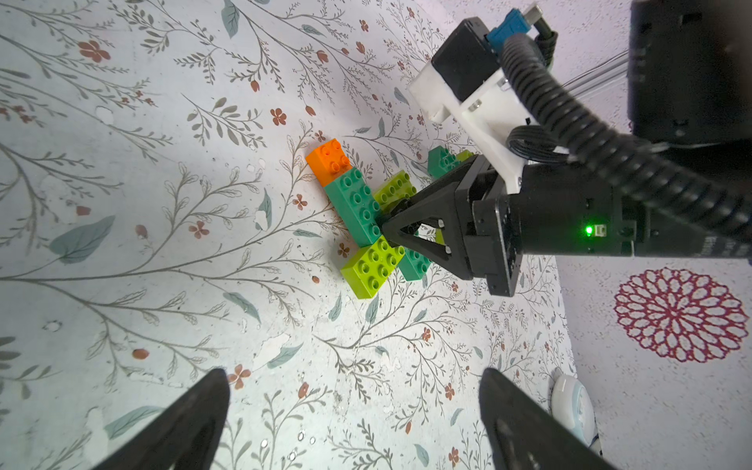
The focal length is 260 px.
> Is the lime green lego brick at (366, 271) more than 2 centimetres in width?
Yes
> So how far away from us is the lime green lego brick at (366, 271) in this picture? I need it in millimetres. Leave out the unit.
214
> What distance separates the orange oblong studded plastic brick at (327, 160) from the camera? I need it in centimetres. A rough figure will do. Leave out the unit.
23
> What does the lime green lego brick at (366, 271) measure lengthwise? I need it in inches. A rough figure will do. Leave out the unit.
2
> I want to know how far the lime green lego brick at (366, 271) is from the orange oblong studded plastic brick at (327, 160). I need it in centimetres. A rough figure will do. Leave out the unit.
10
